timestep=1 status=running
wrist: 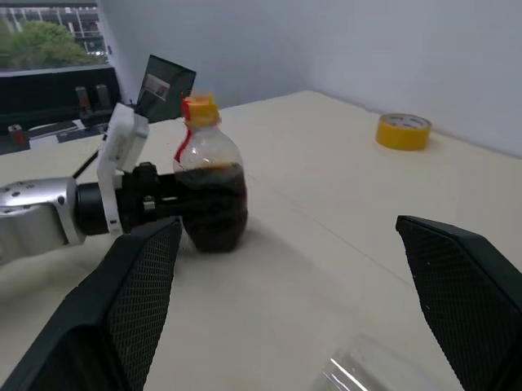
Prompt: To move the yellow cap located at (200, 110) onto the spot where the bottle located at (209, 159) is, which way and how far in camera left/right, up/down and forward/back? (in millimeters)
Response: 7 mm right, 43 mm down and 7 mm forward

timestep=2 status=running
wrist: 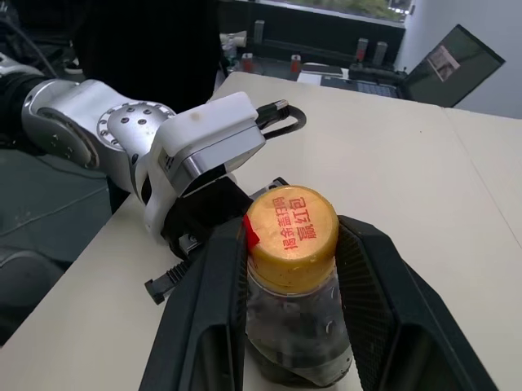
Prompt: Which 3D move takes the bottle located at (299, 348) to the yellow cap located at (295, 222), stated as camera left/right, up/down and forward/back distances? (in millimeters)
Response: 8 mm left, 59 mm up and 45 mm back

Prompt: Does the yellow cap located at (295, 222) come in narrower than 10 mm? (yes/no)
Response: No

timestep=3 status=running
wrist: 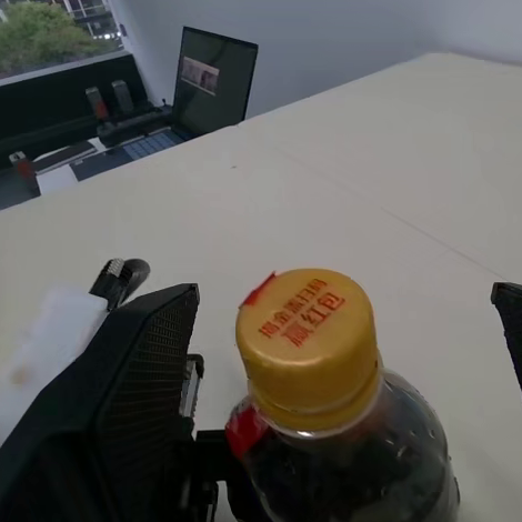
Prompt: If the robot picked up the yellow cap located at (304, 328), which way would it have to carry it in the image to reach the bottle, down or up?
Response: Down

